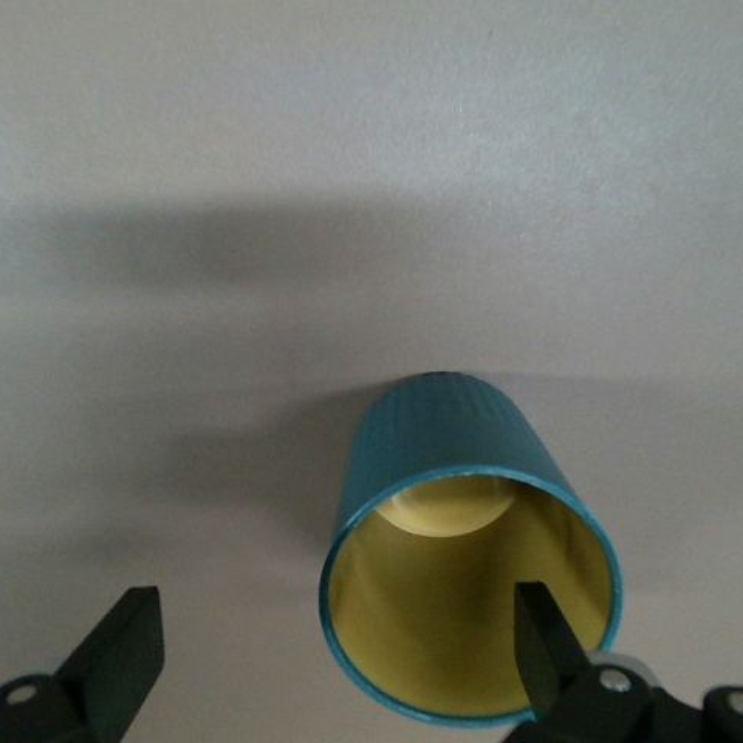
Q: Need to align with the dark teal ribbed cup @ (x=449, y=641): what's my horizontal and vertical correction?
A: Right by 1.4 in, down by 1.4 in.
Q: How much does the wrist need to advance for the fingertips to be even with the dark teal ribbed cup @ (x=449, y=641)?
A: 1.3 in.
